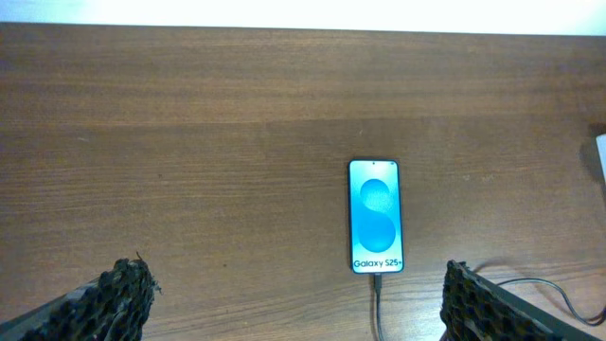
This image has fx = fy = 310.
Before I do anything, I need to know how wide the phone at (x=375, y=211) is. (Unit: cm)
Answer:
7.5 centimetres
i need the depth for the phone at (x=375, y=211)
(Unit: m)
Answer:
0.435 metres
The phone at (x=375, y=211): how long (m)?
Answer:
0.157 metres
